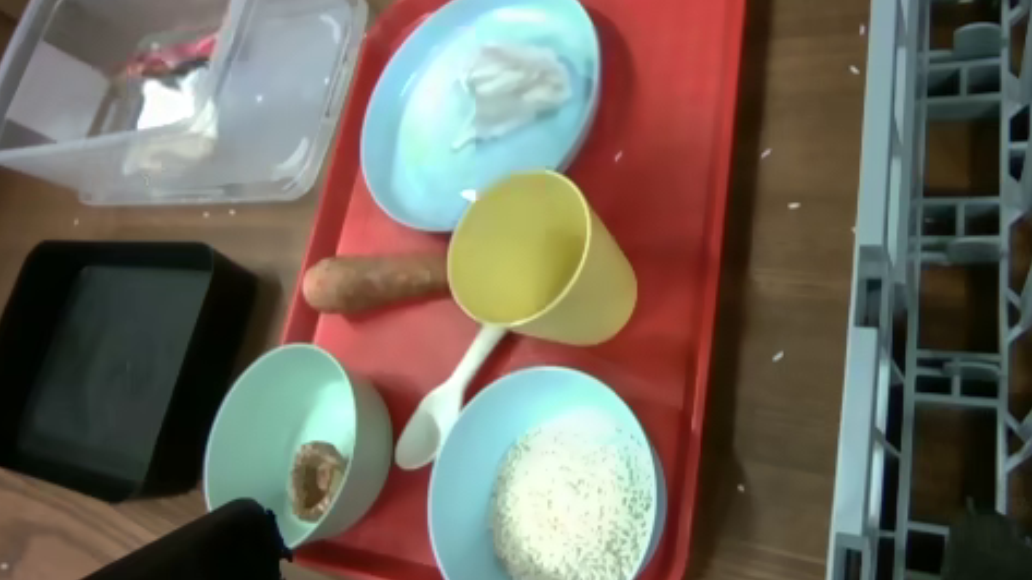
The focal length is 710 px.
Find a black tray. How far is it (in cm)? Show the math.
Pixel: (103, 378)
Opposite edges: (67, 485), (145, 242)
Span in pixels = √((145 - 67)² + (485 - 242)²) = 255 px
Actual span ≈ 19.5 cm
Distance = focal length × actual span / span in pixels = 710 × 19.5 / 255 = 54.3 cm
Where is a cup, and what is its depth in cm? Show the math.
Pixel: (540, 271)
Opposite edges: (472, 316), (603, 226)
Span in pixels = √((603 - 472)² + (316 - 226)²) = 159 px
Actual span ≈ 7.6 cm
Distance = focal length × actual span / span in pixels = 710 × 7.6 / 159 = 33.9 cm
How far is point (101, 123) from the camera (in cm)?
67.4
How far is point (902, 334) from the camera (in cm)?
30.9
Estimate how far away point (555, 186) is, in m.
0.332
